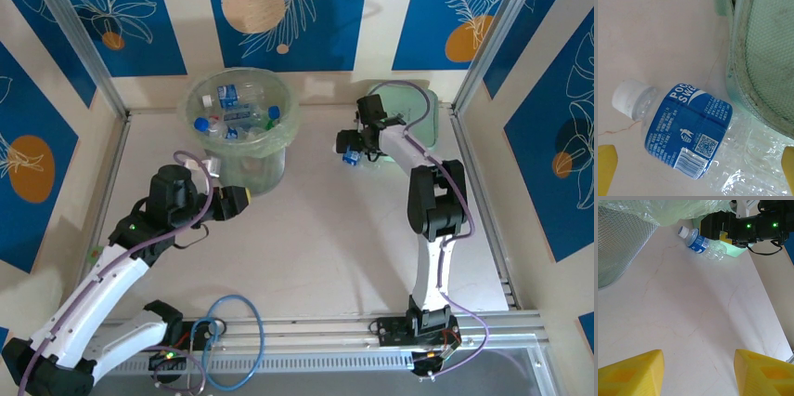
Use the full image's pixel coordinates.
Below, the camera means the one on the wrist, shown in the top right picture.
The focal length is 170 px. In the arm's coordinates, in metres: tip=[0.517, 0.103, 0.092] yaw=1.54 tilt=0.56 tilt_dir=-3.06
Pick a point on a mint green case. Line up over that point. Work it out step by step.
Mint green case: at (783, 56)
Where the gripper would land: (700, 149)
Error right in the image ≈ 0.039 m
Error up in the image ≈ 0.050 m
Image right, in the arm's axes = (cos(yaw), sin(yaw)) = (cos(1.54), sin(1.54)) = (0.031, 1.000)
Image up, in the arm's axes = (-sin(yaw), cos(yaw)) = (-1.000, 0.031)
Move = error right × image right + error up × image up = 0.039 × (0.031, 1.000) + 0.050 × (-1.000, 0.031) = (-0.049, 0.041) m
Goal = tip + move = (0.517, 0.103) + (-0.049, 0.041) = (0.468, 0.144) m
Length of the move = √((-0.049)² + 0.041²) = 0.064 m
Already lined up (within 0.02 m)? 0.064 ≥ 0.02, so no
